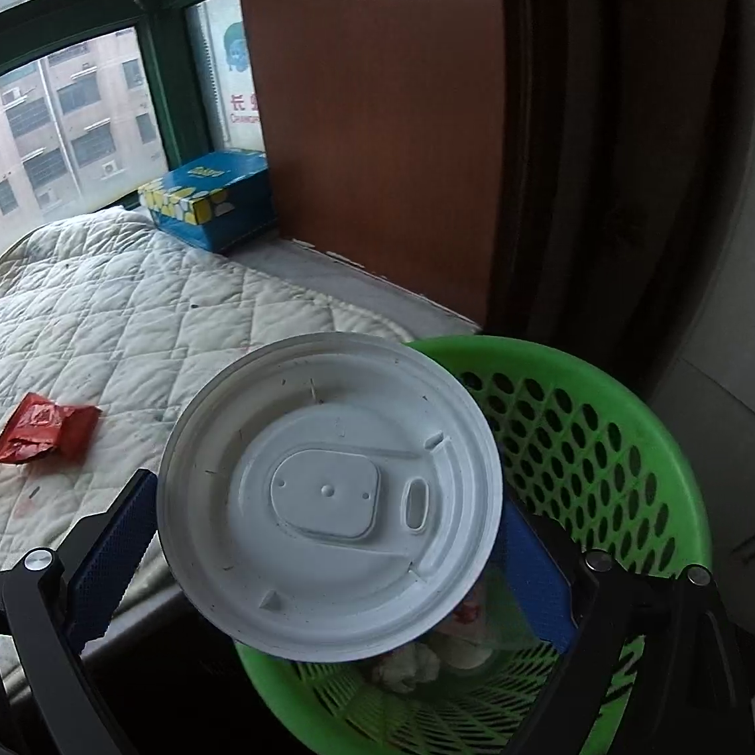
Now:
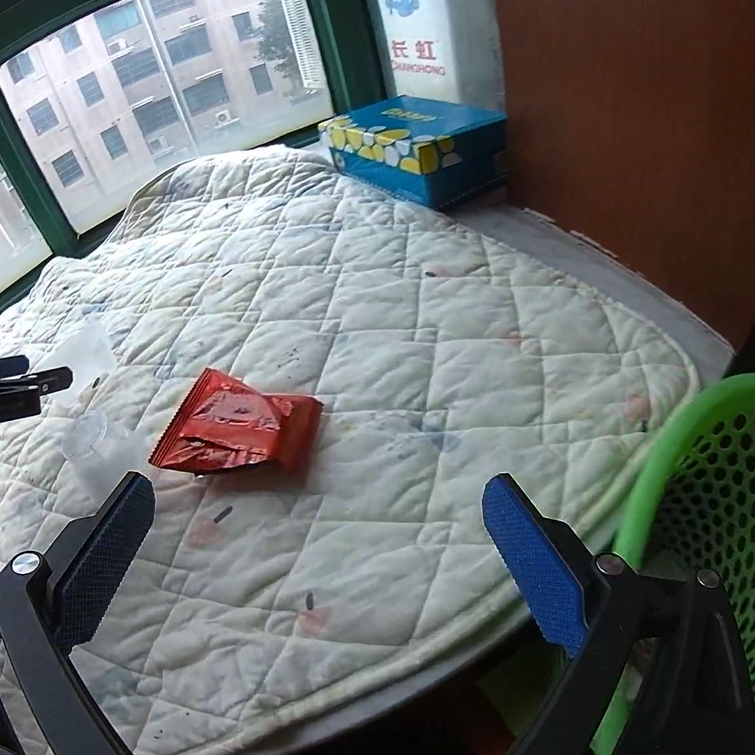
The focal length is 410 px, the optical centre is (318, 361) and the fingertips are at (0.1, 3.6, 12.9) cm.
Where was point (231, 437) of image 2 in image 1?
[35, 435]
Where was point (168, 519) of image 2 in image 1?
[4, 501]
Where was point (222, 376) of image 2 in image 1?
[37, 397]
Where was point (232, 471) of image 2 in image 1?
[36, 459]
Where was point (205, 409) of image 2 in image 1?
[24, 420]
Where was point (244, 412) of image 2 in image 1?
[45, 418]
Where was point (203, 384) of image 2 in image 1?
[24, 403]
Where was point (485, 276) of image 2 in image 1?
[236, 301]
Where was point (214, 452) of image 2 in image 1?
[26, 447]
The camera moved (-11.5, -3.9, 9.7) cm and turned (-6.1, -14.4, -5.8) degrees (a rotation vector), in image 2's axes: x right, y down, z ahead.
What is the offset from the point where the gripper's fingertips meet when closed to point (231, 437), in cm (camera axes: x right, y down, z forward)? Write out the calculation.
Match in image 1: (35, 435)
Lens distortion: too large to triangulate
Depth ≈ 25.0 cm
Right of the camera ≈ -5.4 cm
Down from the camera ≈ 4.8 cm
Offset = (right, down, depth) − fingertips = (-5.4, 4.8, 25.0) − (0.1, 3.6, 12.9) = (-5.5, 1.2, 12.1) cm
Between the fingers? no
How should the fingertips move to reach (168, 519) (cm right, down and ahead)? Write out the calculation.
Match in image 1: (4, 501)
Lens distortion: too large to triangulate
Depth ≈ 24.9 cm
Right of the camera ≈ -10.1 cm
Down from the camera ≈ 10.6 cm
Offset = (right, down, depth) − fingertips = (-10.1, 10.6, 24.9) − (0.1, 3.6, 12.9) = (-10.2, 7.0, 12.0) cm
Between the fingers? no
